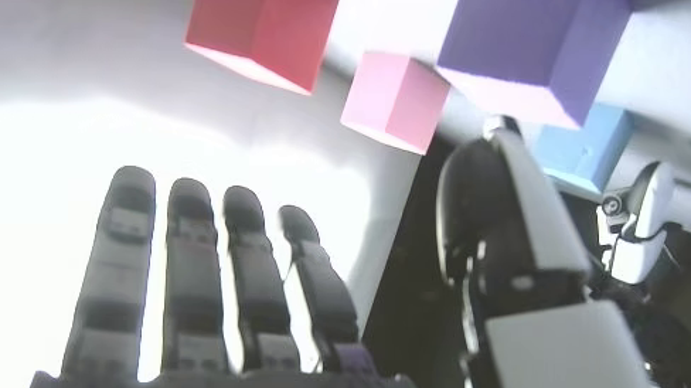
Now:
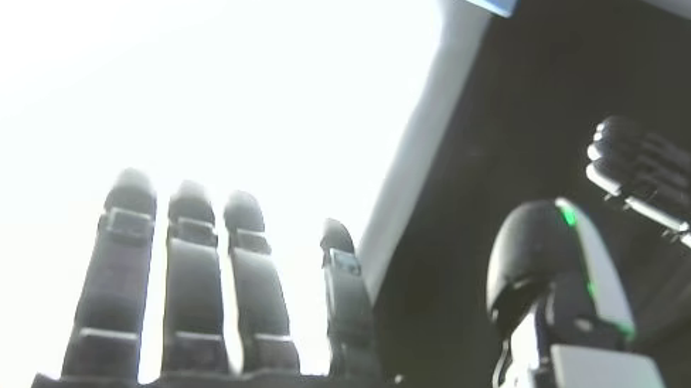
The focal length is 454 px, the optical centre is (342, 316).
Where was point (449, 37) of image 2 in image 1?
[375, 214]
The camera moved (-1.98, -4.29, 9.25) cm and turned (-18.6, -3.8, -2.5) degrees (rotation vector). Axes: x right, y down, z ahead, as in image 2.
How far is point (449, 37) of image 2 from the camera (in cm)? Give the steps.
Same point in image 1: (375, 214)
Lens distortion: too large to triangulate
Estimated depth ≈ 52.3 cm
